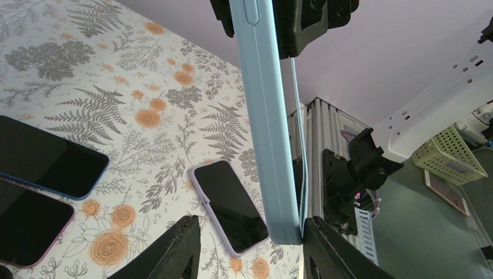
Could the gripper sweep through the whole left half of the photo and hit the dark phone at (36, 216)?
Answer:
yes
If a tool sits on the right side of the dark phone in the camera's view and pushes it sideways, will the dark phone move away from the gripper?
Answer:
yes
